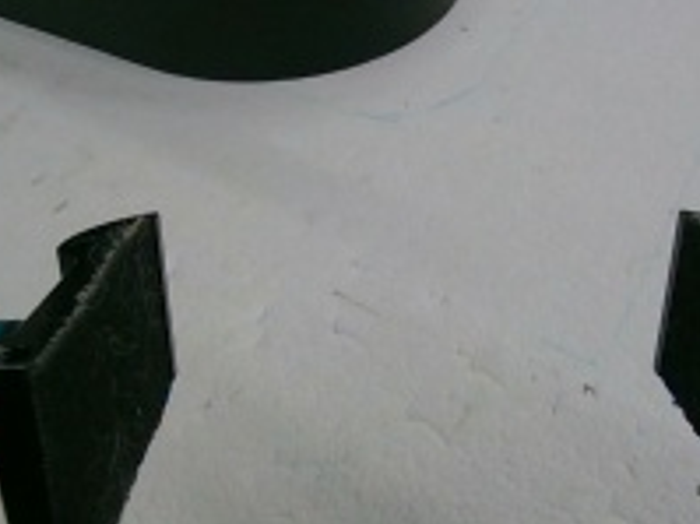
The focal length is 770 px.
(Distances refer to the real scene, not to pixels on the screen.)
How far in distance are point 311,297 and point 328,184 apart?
41 millimetres

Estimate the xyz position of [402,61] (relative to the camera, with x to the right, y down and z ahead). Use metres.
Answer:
(0.017, -0.066, 0.256)

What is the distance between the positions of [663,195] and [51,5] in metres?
0.204

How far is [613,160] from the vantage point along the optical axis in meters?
0.222

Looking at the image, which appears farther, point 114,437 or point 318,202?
point 318,202

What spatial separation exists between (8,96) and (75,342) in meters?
0.197

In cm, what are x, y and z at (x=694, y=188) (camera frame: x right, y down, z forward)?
(9.6, -2.0, 21.3)

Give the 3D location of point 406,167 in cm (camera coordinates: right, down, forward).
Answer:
(1.6, -2.7, 22.1)

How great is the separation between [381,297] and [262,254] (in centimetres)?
3.4

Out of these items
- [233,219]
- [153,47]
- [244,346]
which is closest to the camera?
[244,346]

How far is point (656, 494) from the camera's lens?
0.153m

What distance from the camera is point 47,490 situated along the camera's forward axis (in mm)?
73

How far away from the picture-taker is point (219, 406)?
0.170m

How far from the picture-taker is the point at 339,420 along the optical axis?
0.545 ft

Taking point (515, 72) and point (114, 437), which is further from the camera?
point (515, 72)

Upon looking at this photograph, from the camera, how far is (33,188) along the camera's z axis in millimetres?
219

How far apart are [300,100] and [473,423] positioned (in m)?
0.124

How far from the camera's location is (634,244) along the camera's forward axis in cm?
19.9

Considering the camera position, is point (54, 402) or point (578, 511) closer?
point (54, 402)

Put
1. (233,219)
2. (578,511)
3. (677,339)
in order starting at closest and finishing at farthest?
1. (677,339)
2. (578,511)
3. (233,219)

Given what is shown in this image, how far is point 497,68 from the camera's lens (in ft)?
0.829

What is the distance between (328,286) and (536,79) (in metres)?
0.108

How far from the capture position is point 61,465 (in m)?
0.076
